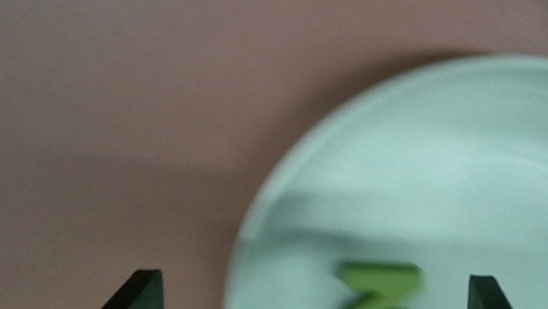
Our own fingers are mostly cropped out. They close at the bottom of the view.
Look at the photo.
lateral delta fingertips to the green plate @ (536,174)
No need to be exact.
It comes to 83 millimeters to the right.
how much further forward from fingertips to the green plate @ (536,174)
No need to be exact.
Around 40 millimeters forward.
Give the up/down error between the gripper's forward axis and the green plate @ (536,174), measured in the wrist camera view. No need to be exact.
Estimate: 31 millimeters up.
